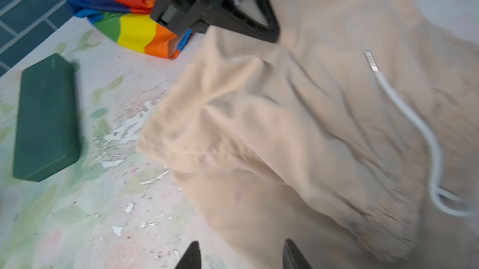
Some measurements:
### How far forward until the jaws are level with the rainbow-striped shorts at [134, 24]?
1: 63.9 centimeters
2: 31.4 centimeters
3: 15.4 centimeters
2

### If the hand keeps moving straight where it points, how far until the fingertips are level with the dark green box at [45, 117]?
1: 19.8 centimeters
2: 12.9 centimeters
1

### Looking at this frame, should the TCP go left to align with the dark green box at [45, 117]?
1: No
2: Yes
2

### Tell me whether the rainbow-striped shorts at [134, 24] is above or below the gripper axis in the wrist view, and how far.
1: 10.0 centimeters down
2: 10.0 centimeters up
2

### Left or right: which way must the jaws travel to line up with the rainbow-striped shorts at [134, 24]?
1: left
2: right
1

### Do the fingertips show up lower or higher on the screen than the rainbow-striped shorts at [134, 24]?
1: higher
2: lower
2

